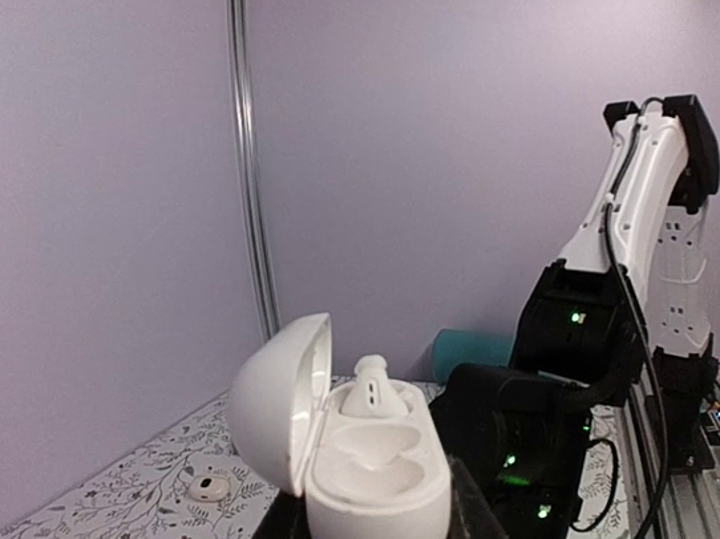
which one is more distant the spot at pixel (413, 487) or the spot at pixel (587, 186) the spot at pixel (587, 186)
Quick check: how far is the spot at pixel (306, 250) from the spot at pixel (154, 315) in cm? approx. 34.0 centimetres
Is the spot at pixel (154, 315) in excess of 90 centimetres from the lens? no
